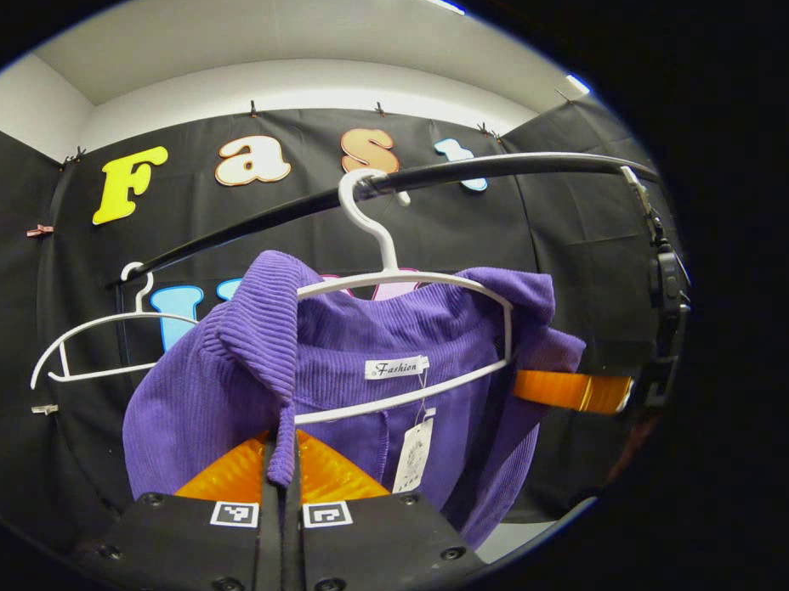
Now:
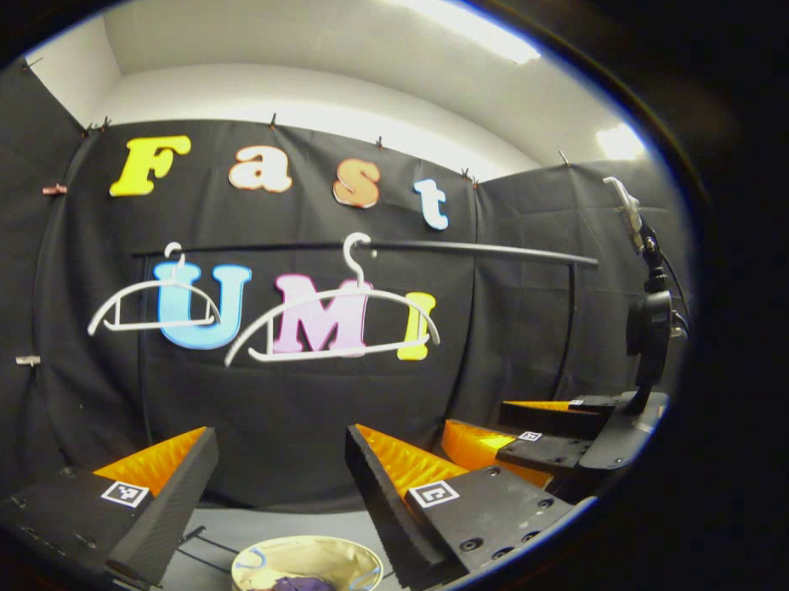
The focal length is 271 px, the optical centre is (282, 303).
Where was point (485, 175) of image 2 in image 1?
[503, 128]
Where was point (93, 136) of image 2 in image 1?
[70, 169]
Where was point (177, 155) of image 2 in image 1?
[154, 168]
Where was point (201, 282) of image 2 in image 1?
[204, 304]
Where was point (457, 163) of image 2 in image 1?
[470, 120]
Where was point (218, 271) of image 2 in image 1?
[223, 288]
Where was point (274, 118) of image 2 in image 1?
[253, 105]
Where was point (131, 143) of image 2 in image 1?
[106, 167]
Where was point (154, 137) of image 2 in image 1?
[128, 155]
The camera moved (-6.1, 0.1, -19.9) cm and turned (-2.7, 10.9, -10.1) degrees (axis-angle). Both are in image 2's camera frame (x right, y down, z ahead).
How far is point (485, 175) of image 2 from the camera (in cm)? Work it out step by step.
In image 1: (503, 128)
Lens distortion: too large to triangulate
Depth by eye ≈ 108.3 cm
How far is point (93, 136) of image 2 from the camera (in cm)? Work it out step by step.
In image 1: (70, 169)
Lens distortion: too large to triangulate
Depth by eye ≈ 75.2 cm
